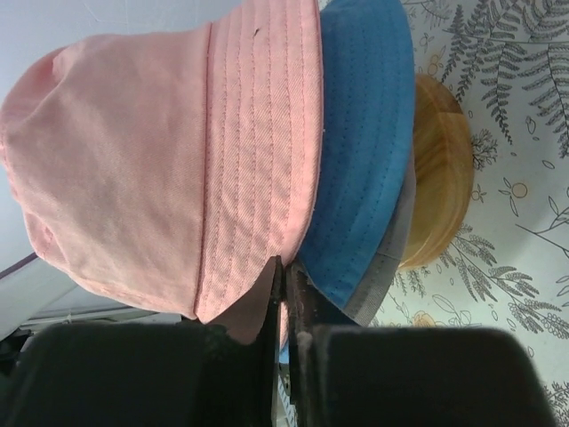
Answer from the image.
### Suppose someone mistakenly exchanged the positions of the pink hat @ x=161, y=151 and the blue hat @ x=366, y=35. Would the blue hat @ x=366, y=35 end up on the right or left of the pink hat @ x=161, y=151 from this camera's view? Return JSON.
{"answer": "left"}

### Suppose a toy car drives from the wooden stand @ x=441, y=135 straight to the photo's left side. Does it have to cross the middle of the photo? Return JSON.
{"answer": "yes"}

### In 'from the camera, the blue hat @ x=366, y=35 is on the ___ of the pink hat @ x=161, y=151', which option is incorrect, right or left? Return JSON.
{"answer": "left"}

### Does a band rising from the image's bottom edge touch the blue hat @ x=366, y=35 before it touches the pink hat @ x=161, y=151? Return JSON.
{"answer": "no"}

